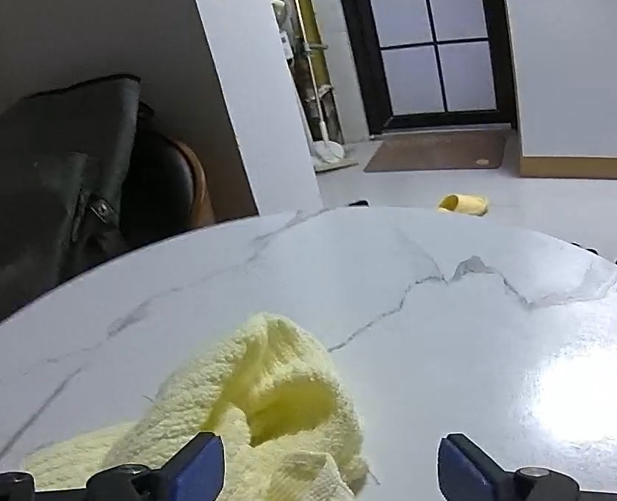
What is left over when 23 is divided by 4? Dividing 23 by 4 leaves a remainder of 3.
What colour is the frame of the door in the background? Black
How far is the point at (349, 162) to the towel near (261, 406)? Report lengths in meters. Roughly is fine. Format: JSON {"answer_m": 2.3}
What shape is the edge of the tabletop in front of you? The tabletop has a smoothly curved, rounded edge.
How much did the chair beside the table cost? I can't tell from the photo
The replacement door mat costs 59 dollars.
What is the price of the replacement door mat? 59 dollars
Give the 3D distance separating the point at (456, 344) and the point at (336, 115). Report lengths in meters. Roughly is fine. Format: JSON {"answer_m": 2.4}
